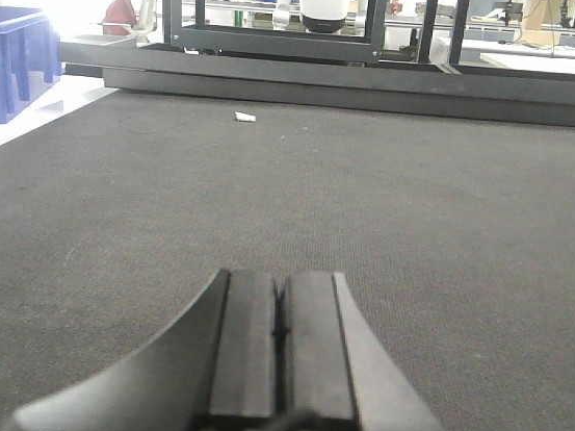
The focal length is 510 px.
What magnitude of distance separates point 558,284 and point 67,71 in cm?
110.3

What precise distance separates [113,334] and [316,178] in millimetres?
349

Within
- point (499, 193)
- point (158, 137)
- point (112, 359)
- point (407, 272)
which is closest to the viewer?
point (112, 359)

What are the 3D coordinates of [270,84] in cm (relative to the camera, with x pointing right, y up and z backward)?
(-3.2, 24.8, -96.5)

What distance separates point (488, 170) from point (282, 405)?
0.680 meters

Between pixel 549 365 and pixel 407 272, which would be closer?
pixel 549 365

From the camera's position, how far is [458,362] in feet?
1.074

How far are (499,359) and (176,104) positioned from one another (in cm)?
74.0

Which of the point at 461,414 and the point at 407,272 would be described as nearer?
the point at 461,414

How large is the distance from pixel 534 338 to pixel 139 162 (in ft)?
1.523

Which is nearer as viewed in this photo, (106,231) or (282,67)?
(106,231)

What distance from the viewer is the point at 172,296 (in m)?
0.364

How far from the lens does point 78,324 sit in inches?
12.94

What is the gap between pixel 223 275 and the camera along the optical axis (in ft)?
0.365

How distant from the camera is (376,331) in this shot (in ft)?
1.146

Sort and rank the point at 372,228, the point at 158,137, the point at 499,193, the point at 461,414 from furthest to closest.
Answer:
the point at 158,137
the point at 499,193
the point at 372,228
the point at 461,414

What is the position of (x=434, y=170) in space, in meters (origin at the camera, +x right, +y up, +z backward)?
(0.192, 0.060, -0.679)

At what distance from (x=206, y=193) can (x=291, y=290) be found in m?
0.454

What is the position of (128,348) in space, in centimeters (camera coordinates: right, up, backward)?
(-9.8, -8.2, -31.7)

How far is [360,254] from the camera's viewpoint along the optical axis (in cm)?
44.9

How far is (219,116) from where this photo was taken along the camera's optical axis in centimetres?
86.0

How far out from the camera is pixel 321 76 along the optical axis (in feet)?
3.126

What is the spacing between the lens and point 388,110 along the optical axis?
0.968 metres
